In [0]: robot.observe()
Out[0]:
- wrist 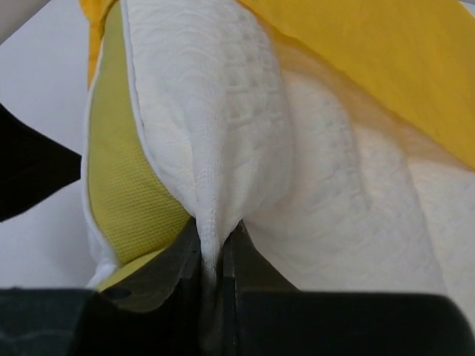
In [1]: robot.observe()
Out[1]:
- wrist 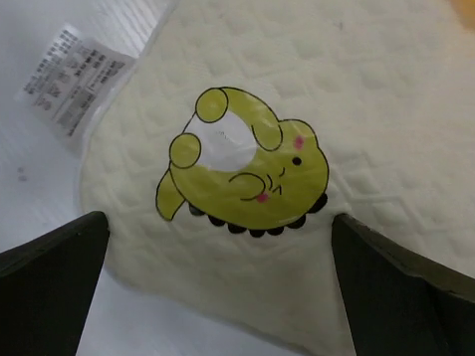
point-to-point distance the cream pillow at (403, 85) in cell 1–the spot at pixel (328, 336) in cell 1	9.8 centimetres
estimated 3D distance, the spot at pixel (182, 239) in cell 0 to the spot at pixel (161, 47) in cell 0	8.3 centimetres
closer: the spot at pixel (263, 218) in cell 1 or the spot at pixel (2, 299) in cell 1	the spot at pixel (2, 299) in cell 1
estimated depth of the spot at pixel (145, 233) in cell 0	14.2 centimetres
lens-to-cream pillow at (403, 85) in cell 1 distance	14.6 centimetres
